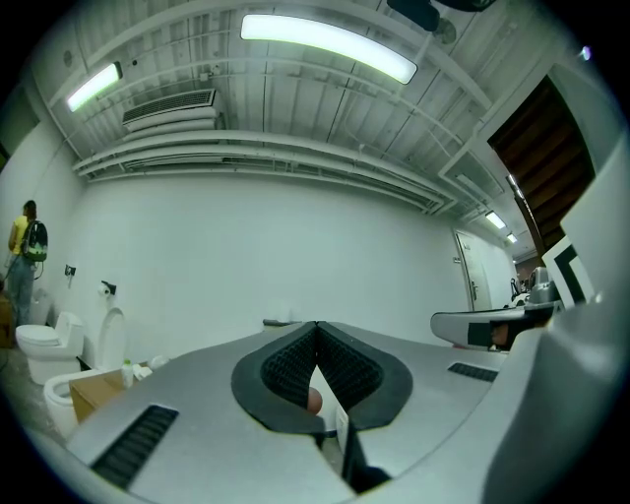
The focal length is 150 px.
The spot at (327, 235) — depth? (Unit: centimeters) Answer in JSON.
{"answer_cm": 167.8}
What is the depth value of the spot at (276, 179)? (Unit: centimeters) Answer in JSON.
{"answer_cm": 181.5}
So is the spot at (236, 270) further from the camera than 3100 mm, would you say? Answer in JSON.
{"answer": false}
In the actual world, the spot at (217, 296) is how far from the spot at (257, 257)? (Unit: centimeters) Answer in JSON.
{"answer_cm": 52.9}
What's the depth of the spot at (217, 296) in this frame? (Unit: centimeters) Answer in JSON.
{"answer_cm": 117.4}
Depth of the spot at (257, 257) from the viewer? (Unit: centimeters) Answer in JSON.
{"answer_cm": 140.0}
